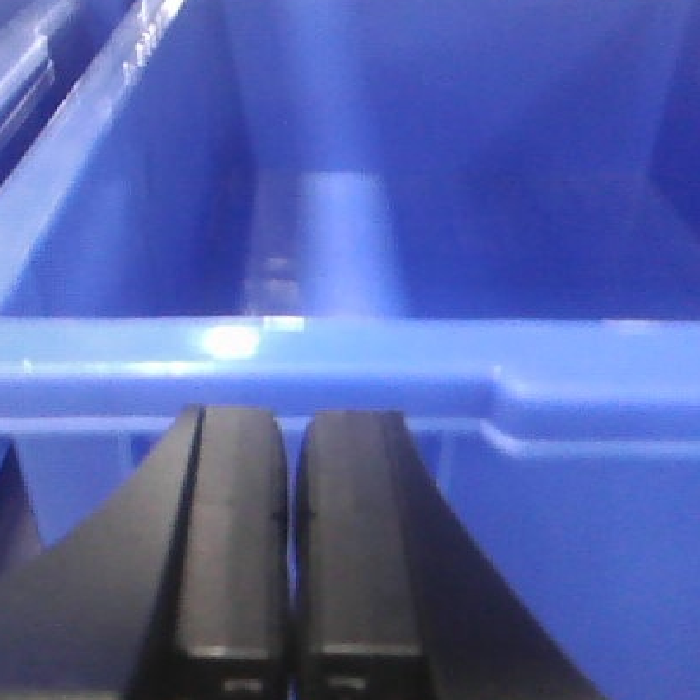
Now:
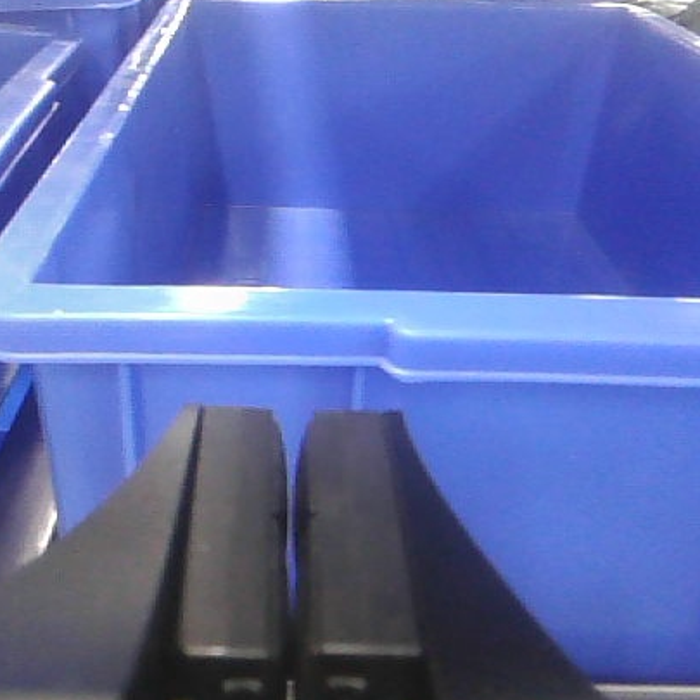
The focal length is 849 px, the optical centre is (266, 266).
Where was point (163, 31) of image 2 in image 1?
out of view
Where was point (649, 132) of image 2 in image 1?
out of view
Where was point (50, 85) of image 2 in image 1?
[42, 40]
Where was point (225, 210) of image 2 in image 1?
[251, 176]
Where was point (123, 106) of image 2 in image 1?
[127, 64]
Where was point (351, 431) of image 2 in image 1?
on the gripper
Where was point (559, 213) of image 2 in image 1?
[626, 172]
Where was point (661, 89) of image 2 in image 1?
out of view
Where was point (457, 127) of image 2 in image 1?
[511, 77]
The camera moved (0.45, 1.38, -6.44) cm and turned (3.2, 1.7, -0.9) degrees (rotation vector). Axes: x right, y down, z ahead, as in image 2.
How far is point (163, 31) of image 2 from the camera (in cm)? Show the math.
Same point in image 1: out of view, so can't triangulate
Depth: about 52.2 cm
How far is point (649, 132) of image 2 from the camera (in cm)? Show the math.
Same point in image 1: out of view, so can't triangulate
Depth: about 56.8 cm
